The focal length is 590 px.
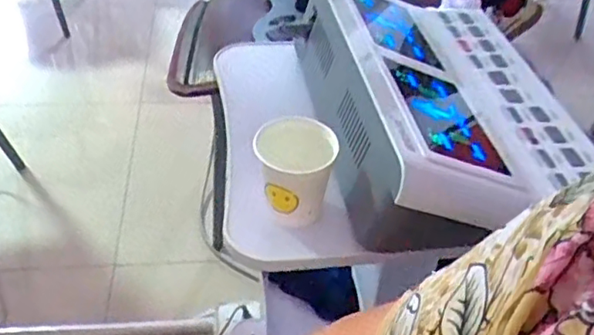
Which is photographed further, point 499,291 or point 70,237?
point 70,237

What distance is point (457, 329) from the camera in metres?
0.256

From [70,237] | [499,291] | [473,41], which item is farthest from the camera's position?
[70,237]

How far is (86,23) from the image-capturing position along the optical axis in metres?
2.241

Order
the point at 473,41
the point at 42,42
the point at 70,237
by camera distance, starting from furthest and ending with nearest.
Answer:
1. the point at 42,42
2. the point at 70,237
3. the point at 473,41

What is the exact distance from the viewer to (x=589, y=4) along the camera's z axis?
89.92 inches

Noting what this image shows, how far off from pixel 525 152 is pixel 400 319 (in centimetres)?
27.8

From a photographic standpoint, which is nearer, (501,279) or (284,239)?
(501,279)

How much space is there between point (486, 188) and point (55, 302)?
129.1 centimetres

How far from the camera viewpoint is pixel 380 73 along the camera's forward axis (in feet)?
1.661

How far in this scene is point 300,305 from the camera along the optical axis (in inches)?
33.13

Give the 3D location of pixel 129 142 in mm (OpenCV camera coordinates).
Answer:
(-454, -68, 1609)

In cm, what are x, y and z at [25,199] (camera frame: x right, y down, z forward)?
(-65.2, 7.7, 142.6)

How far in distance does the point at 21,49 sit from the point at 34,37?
18.8 cm

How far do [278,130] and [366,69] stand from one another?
3.62 inches

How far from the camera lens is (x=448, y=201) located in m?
0.441

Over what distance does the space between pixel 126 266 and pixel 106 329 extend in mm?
200

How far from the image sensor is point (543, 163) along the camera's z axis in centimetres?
53.2

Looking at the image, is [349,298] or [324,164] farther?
[349,298]

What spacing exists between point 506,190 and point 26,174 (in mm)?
1326

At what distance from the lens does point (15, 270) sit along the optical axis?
4.745ft

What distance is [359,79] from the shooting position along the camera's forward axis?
0.495m

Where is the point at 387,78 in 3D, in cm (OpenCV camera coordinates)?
(7.7, -7.6, 50.8)
